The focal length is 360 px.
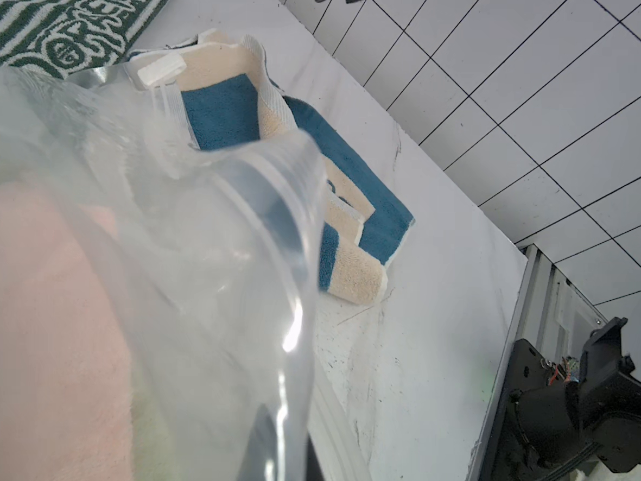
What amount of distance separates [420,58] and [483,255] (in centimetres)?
29.5

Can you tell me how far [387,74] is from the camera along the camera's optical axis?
62.1cm

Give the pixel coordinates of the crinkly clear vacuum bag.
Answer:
(154, 220)

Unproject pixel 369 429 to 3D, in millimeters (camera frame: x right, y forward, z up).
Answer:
(39, 337, -149)

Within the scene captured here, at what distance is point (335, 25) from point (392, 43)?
0.344 ft

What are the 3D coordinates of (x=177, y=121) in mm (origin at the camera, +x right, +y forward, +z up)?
(-144, 343, 113)

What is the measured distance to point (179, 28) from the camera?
1.411ft

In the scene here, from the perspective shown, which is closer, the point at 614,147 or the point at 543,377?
the point at 543,377

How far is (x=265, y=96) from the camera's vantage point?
40.7 cm

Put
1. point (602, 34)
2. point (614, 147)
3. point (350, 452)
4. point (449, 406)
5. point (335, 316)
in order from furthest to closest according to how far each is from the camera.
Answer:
point (614, 147), point (602, 34), point (449, 406), point (335, 316), point (350, 452)

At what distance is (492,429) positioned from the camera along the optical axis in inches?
16.53

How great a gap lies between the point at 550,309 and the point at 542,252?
0.327 ft

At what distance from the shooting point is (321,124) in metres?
0.480

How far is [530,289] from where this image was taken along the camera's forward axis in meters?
0.584

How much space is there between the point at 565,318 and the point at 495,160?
0.773 feet

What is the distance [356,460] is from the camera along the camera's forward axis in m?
0.316

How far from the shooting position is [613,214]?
57.7cm

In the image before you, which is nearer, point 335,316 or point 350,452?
point 350,452
